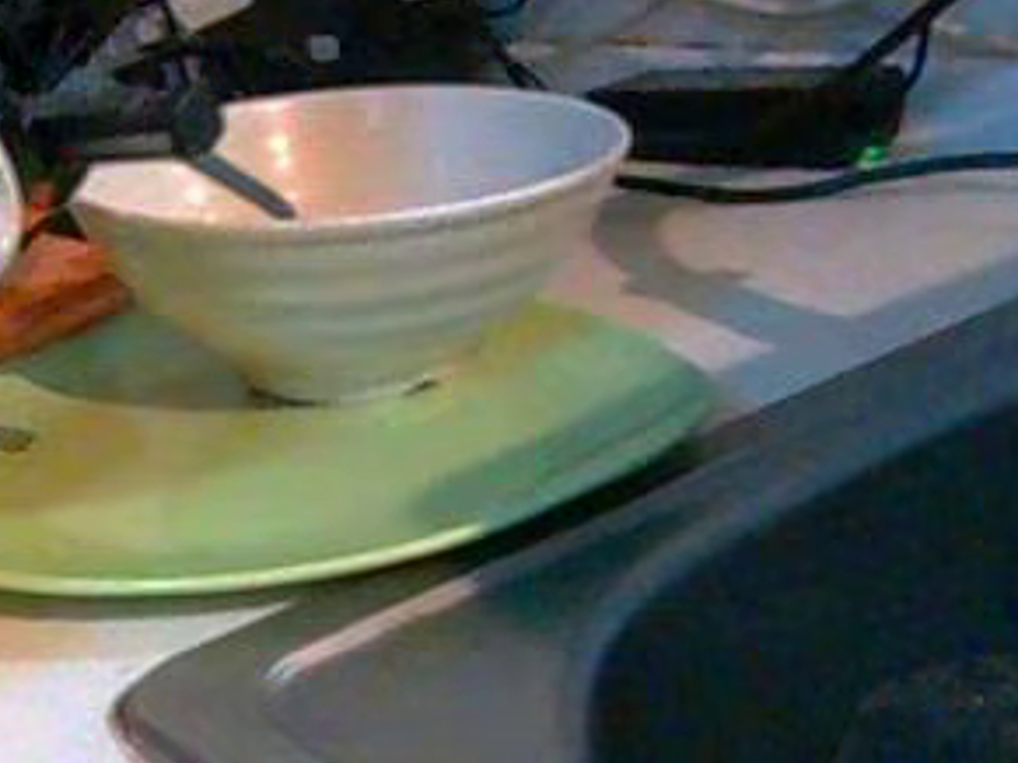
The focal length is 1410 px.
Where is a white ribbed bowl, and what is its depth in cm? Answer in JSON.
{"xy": [341, 232], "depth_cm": 34.0}
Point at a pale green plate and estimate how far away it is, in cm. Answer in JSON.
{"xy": [243, 484], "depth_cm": 36.4}
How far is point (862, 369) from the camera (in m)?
0.390
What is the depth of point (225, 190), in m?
0.448
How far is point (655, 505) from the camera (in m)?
0.332
